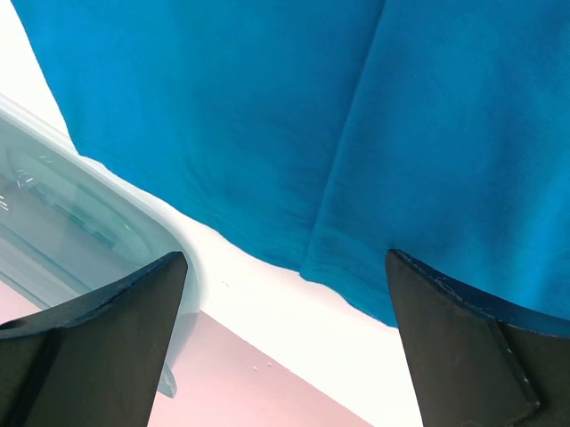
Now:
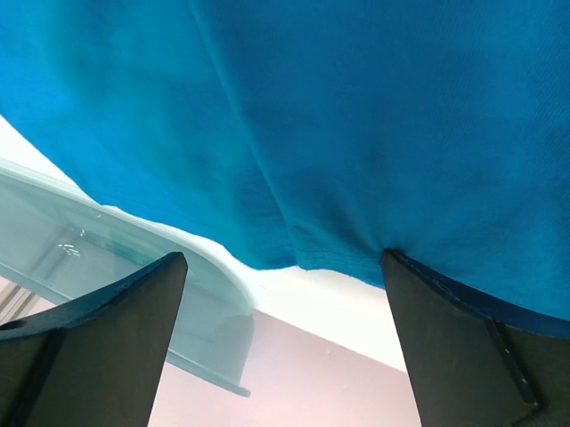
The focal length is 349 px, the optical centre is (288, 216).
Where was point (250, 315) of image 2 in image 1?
[197, 311]
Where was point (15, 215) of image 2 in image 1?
out of view
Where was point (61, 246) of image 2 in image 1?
out of view
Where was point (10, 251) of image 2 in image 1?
out of view
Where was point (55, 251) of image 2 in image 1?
out of view
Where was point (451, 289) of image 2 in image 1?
on the gripper
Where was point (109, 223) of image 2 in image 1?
[79, 180]
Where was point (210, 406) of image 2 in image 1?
hidden
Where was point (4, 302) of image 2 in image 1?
out of view
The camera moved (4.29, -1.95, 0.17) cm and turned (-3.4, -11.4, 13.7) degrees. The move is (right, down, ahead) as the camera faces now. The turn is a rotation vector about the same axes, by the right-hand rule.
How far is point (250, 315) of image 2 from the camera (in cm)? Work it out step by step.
In image 1: (197, 311)
Lens distortion: small
Corrected for the turn = (197, 311) rotated by (3.4, 11.4, -13.7) degrees = (290, 297)
Disparity in x = 290 - 250 = 40 px
Pixels from centre = 290 - 288 = 2 px
Depth = (focal length · move right - pixels from centre · move ahead) / disparity = (349 · 4.29 - 2 · 0.17) / 40 = (1497.21 - 0.34) / 40 = 1496.87 / 40 = 37.4 cm
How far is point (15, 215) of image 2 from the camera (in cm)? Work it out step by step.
In image 1: out of view, so can't triangulate
Estimated depth ≈ 43.0 cm
